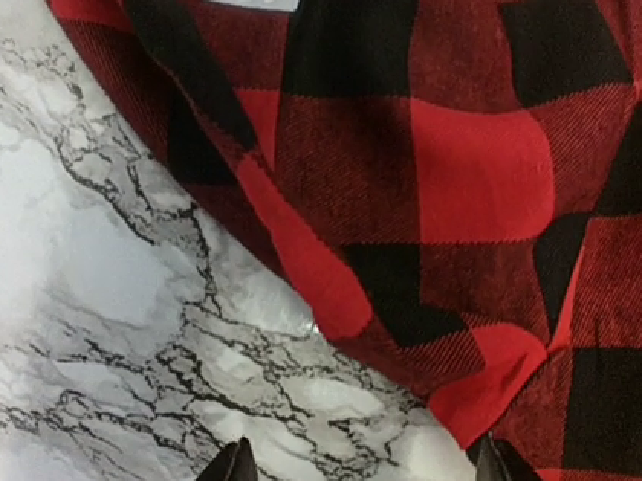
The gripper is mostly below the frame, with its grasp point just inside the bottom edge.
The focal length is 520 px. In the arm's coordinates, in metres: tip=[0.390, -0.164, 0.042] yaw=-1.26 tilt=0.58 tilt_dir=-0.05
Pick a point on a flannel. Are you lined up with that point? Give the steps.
Flannel: at (531, 144)
Spot straight below the gripper: (338, 418)
Offset right in the image ≈ 0.048 m
Offset up in the image ≈ 0.070 m
Image right, in the arm's axes = (cos(yaw), sin(yaw)) = (cos(-1.26), sin(-1.26)) = (0.306, -0.952)
Image up, in the arm's axes = (-sin(yaw), cos(yaw)) = (0.952, 0.306)
Move = offset right · image right + offset up · image up = 0.048 · (0.306, -0.952) + 0.070 · (0.952, 0.306) = (0.081, -0.024) m
Goal = tip + move = (0.390, -0.164) + (0.081, -0.024) = (0.471, -0.188) m
Distance to move = √(0.081² + (-0.024)²) = 0.084 m
Lined up (within 0.02 m)? 0.084 ≥ 0.02, so no
